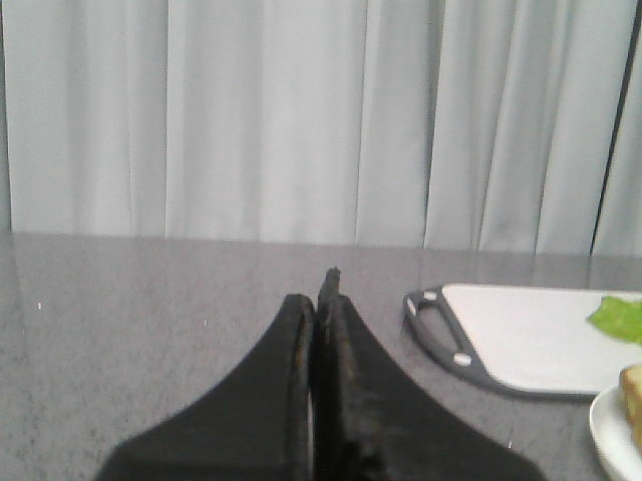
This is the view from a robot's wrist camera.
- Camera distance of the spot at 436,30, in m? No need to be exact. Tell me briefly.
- Along the camera's viewing axis, the spot at 436,30 is 0.74 m out.
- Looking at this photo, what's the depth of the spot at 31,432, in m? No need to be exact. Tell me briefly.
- The depth of the spot at 31,432 is 0.33 m.
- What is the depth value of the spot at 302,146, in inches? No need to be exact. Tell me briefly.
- The spot at 302,146 lies at roughly 31 in from the camera.
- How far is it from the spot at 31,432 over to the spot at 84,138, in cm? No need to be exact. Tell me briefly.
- A string stretched from the spot at 31,432 to the spot at 84,138 would measure 54 cm.
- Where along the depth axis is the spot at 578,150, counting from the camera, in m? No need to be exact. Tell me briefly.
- The spot at 578,150 is at a depth of 0.78 m.
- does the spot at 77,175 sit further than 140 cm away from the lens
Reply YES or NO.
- NO
